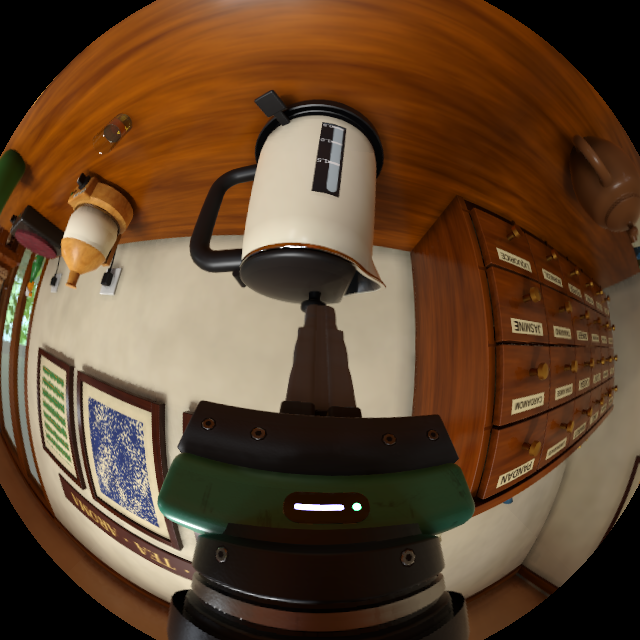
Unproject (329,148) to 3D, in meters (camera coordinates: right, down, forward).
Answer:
(0.009, -0.160, 0.158)

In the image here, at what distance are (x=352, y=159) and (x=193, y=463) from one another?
0.783ft

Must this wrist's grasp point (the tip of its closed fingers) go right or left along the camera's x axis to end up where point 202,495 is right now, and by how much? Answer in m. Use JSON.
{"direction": "left", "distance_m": 0.026}

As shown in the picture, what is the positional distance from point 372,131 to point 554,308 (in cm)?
42.4

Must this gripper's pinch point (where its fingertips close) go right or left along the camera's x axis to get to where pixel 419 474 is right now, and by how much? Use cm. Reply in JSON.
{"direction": "right", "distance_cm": 2.6}

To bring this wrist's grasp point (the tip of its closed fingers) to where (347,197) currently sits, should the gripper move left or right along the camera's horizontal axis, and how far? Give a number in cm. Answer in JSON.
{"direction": "right", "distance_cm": 2.3}

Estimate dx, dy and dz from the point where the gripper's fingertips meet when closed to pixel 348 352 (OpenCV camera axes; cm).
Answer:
(5.7, 6.9, 26.1)

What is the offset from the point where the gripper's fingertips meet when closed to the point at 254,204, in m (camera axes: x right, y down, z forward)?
(-0.059, -0.100, 0.002)

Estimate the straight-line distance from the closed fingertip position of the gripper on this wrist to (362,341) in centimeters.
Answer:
28.5

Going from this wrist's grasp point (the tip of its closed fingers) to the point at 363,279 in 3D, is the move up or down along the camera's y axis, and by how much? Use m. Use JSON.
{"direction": "up", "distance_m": 0.039}

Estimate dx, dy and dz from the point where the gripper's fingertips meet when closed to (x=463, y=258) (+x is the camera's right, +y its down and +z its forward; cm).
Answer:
(22.6, -9.3, 11.1)

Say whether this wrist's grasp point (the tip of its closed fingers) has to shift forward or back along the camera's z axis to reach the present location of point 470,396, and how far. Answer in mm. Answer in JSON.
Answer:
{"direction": "forward", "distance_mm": 70}

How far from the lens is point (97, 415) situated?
330 mm

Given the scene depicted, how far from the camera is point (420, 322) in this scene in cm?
42.2

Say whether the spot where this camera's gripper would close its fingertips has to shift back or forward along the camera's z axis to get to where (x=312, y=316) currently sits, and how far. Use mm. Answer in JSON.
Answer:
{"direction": "back", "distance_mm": 24}

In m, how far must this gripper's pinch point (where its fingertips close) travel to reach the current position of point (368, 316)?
0.298

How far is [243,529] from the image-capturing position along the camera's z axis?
2.6 centimetres

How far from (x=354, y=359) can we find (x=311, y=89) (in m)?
0.452

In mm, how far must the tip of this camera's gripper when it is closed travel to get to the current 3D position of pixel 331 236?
60

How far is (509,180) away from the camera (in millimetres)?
204
